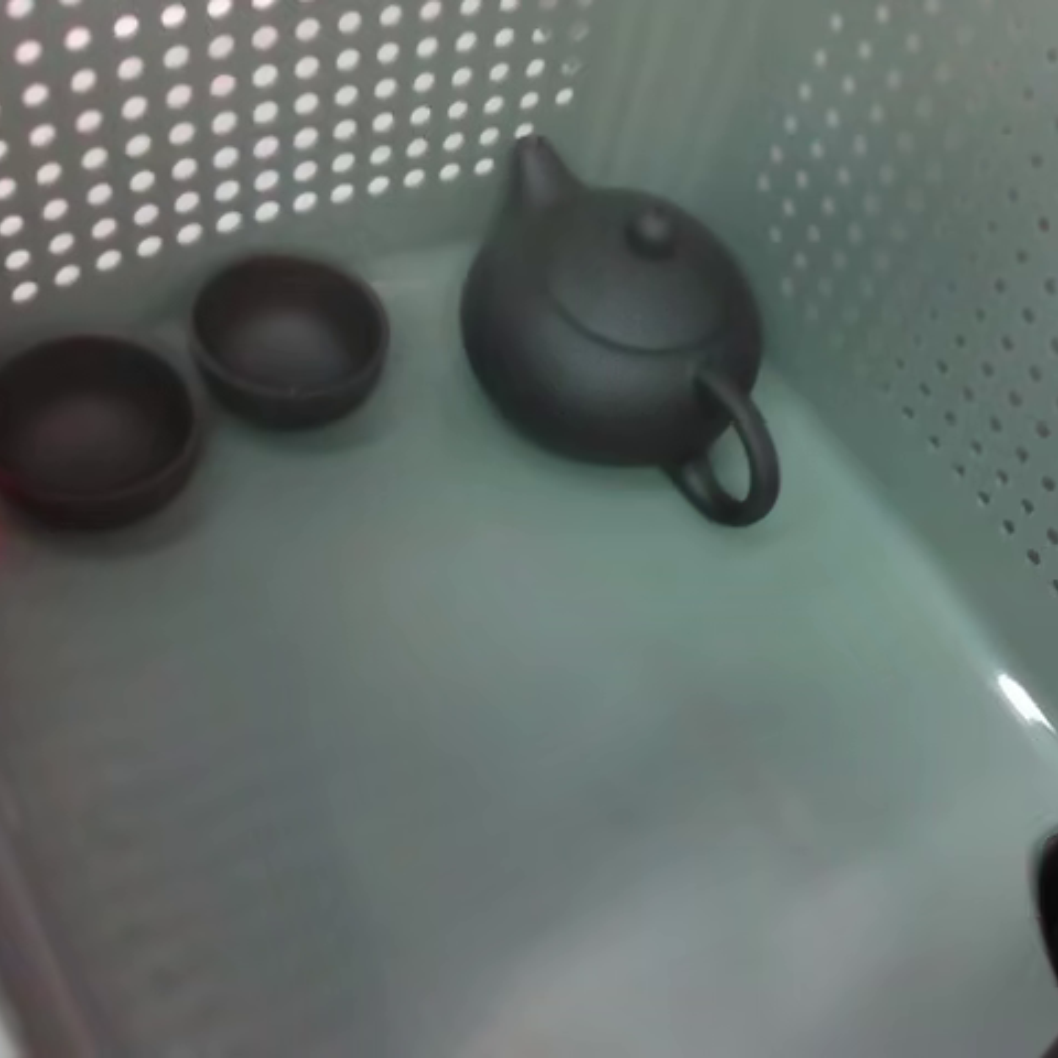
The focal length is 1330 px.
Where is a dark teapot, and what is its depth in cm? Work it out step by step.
Position in the image: (611, 333)
Endpoints: (473, 264), (753, 383)
Apparent size = sqrt((753 - 473)**2 + (383 - 264)**2) = 304 px
Physical size ~ 7.9 cm
Distance = focal length * physical size / apparent size = 1330 * 7.9 / 304 = 34.6 cm
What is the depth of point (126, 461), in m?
0.315
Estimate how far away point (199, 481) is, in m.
0.327
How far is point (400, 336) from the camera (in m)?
0.367
